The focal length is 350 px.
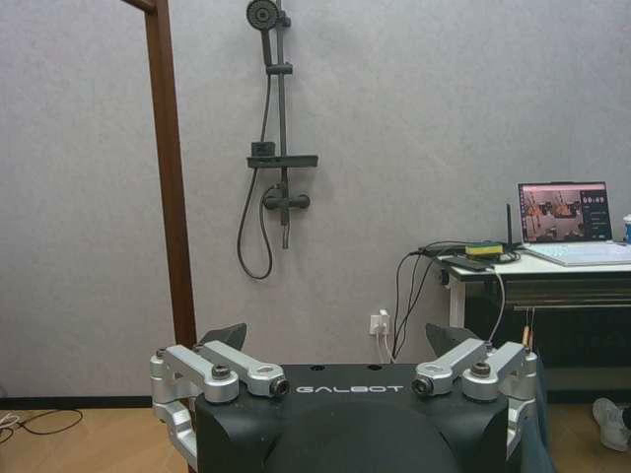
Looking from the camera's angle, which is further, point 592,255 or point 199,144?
point 199,144

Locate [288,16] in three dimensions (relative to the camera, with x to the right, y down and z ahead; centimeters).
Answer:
(-6.7, -81.3, 126.3)

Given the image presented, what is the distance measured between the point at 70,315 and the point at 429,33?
1.805 m

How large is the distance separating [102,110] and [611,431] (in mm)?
2215

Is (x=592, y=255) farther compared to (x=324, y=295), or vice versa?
(x=324, y=295)

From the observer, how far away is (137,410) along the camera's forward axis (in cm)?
143.9

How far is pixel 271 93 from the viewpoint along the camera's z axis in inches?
51.04

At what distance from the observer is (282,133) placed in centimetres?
127.4

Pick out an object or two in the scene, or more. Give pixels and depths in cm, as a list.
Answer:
- wall shower pole [283, 130]: 127.4 cm

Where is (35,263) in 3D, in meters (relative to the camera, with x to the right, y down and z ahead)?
(-1.119, 0.111, 1.405)

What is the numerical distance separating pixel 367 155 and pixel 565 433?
1.292 metres

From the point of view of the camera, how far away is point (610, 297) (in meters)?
0.999

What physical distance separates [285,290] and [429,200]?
2.178 ft

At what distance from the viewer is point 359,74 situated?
1.281 metres

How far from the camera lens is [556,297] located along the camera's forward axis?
3.270 ft

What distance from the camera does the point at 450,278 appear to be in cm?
117.9

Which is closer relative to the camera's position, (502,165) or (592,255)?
(592,255)

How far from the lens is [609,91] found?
4.163 ft
